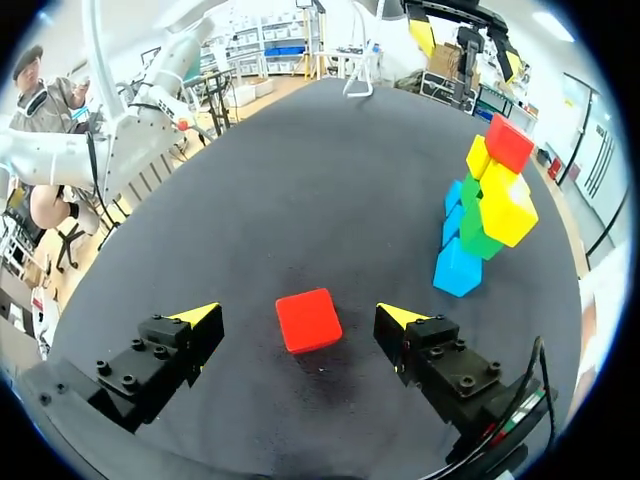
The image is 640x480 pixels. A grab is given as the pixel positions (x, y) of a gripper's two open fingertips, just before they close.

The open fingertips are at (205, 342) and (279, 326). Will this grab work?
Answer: No

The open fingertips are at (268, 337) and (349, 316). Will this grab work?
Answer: Yes

